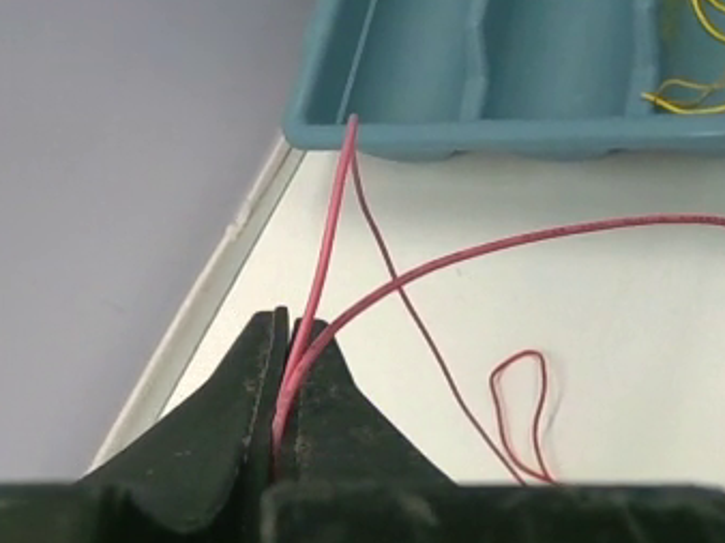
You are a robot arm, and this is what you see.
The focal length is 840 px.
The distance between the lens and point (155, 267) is 72.0 centimetres.
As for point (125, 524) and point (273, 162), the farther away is point (273, 162).
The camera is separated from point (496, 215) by 63.3 centimetres.
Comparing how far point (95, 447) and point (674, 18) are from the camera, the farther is point (95, 447).
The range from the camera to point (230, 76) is 71.4 centimetres.
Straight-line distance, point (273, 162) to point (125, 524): 74.6 centimetres.
